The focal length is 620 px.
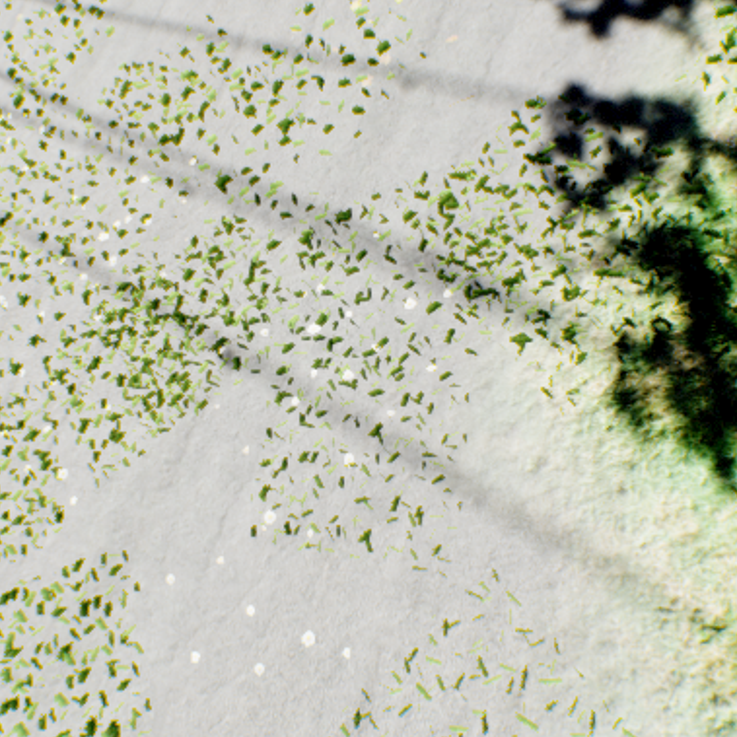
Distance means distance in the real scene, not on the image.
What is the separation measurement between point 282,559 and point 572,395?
2107 mm

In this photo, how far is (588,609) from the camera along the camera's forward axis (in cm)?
350

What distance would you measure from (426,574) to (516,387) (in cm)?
126

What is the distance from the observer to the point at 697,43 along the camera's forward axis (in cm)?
433

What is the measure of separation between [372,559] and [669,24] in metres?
4.22

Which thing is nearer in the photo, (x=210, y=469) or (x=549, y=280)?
(x=549, y=280)

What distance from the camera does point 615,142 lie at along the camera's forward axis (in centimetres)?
427

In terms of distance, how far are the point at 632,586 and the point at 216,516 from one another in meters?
2.62

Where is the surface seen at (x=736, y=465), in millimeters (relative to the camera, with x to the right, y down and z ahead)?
(1929, 502, 3491)

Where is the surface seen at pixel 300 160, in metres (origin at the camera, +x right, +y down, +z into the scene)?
(-0.59, -1.78, 5.17)

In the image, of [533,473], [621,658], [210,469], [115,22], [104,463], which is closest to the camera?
[621,658]

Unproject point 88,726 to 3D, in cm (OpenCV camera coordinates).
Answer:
(-186, 235, 412)

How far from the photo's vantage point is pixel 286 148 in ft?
17.3

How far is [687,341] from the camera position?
376 centimetres

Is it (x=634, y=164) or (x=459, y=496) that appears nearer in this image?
(x=459, y=496)

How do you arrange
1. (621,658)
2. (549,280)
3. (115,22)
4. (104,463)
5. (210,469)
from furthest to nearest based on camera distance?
(115,22), (104,463), (210,469), (549,280), (621,658)

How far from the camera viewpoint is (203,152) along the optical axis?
5595 mm

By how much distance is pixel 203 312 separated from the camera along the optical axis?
4935 mm

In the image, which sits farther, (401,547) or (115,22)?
(115,22)

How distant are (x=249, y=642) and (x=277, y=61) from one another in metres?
4.86

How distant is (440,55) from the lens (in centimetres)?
503

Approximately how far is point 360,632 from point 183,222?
12.0 feet

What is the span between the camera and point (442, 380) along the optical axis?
4149 mm
